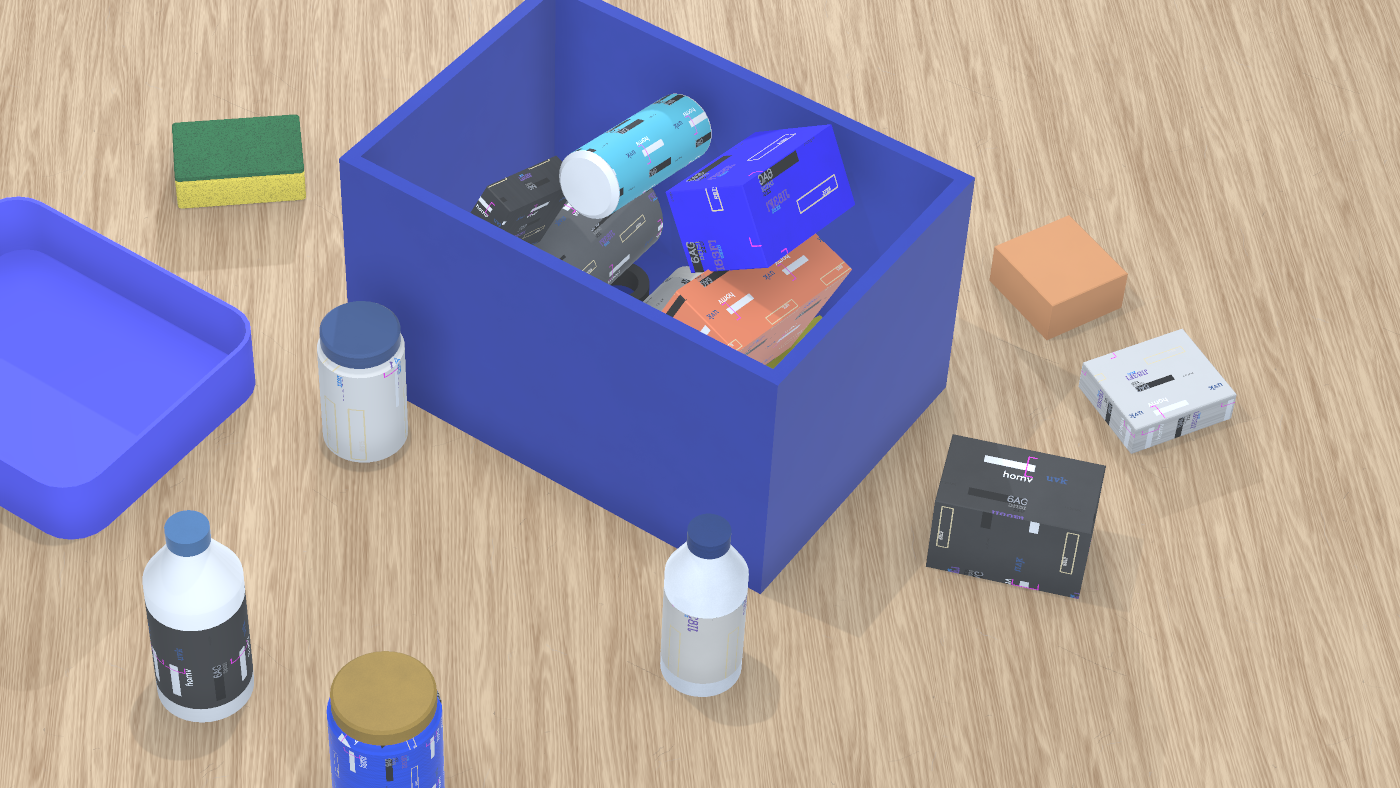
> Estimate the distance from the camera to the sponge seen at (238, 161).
8 ft
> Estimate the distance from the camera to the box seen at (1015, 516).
7 ft
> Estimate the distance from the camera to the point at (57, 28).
9 ft
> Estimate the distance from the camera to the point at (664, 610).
7 ft
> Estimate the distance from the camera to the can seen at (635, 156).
8 ft
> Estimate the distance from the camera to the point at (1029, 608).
7 ft
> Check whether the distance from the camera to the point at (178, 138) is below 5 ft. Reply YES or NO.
NO
